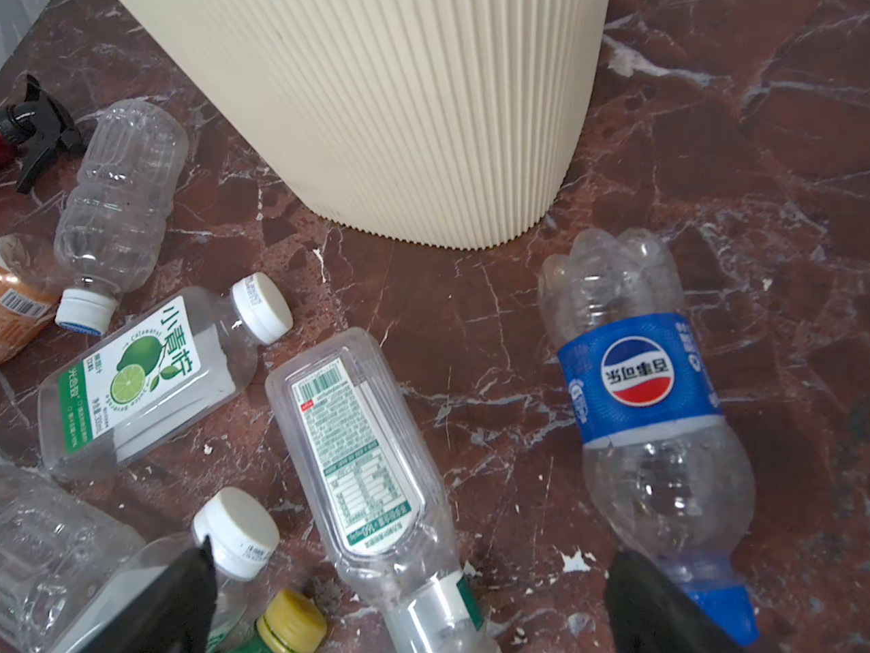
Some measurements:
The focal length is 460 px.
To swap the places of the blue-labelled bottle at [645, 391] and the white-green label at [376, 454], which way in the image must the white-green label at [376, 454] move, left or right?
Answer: Right.
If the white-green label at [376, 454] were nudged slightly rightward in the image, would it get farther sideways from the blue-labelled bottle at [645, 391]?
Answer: No.
